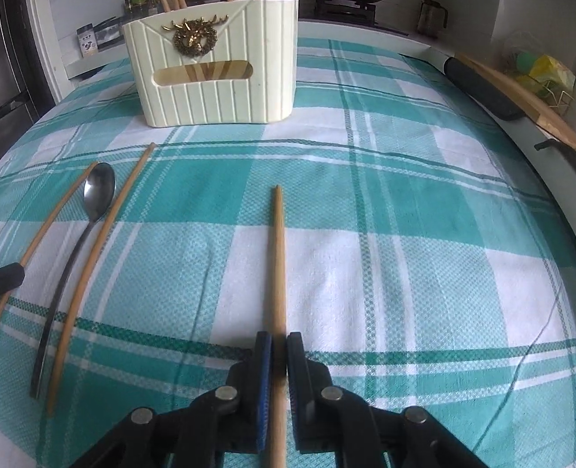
If you measured from the camera, would point column 96, row 177 or point column 365, row 276 be closer? point column 365, row 276
If you measured from the camera, would point column 380, row 177 or point column 503, row 304 be closer? point column 503, row 304
If you measured from the camera, would point column 317, row 239 or point column 451, row 131 be closer? point column 317, row 239
Find the distance between point column 96, row 177 and point column 365, row 276. (in cm) 20.6
If I'm looking through this camera, how far away is point column 422, row 270? (in cm) 15.0
Estimate the real-world distance between point column 422, row 270 and point column 317, row 239. (in cm) 6.8
how far is point column 451, row 131 from point column 380, row 177 in real life
(in cm) 17.0
